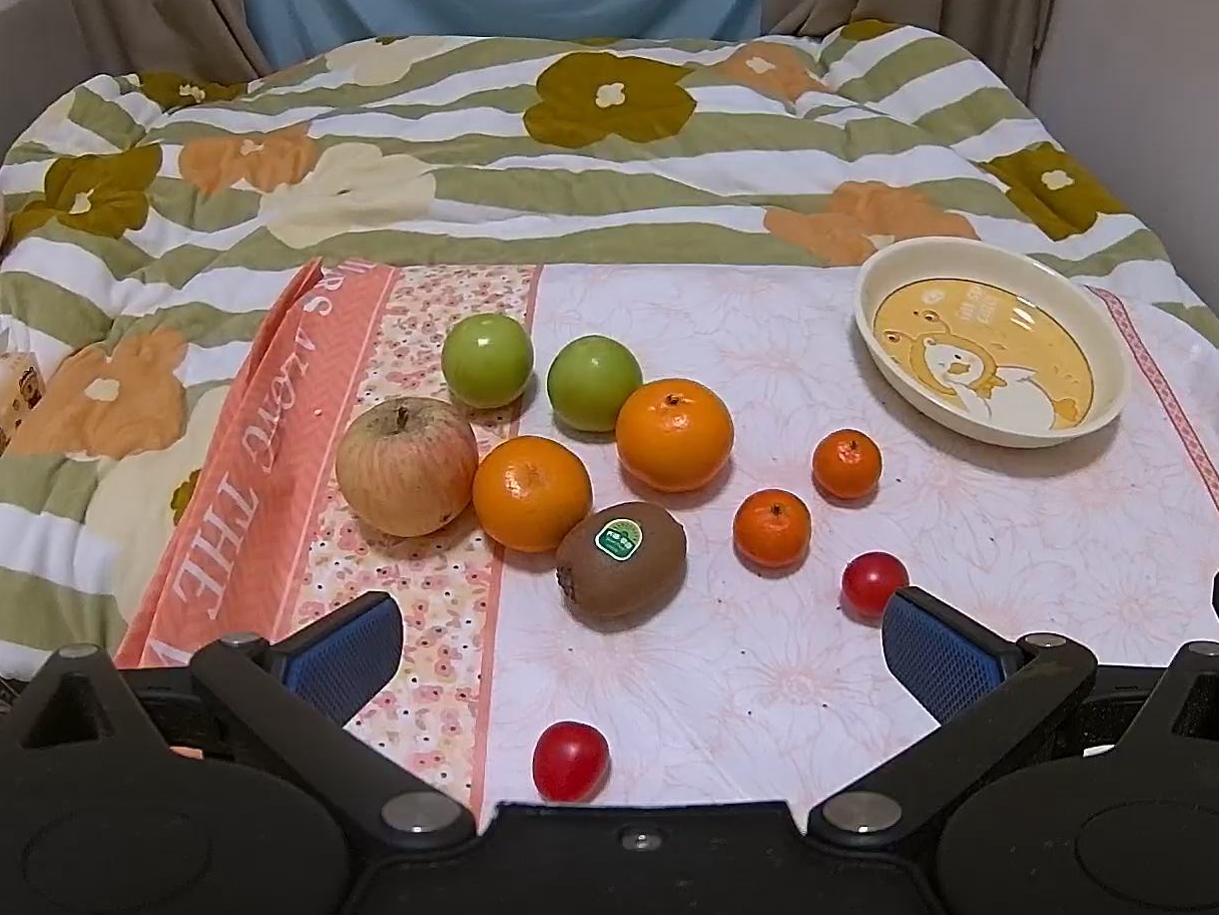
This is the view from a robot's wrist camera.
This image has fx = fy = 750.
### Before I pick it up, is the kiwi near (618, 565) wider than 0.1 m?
No.

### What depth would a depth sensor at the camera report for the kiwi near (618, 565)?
0.328 m.

